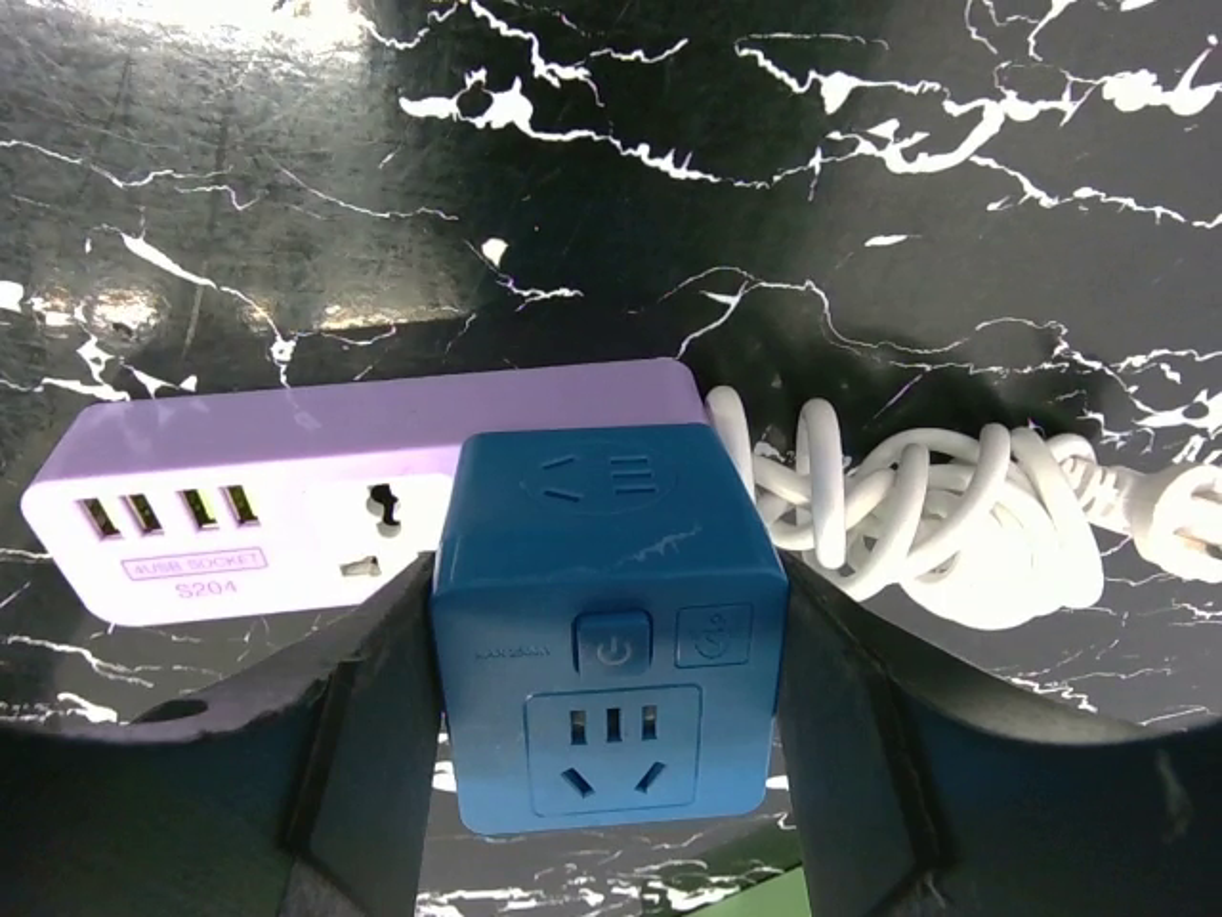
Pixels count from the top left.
Q: Width of the blue cube plug greater than 0.03 metres?
A: Yes
Q: Depth estimate for the purple power strip, please.
A: About 0.176 metres
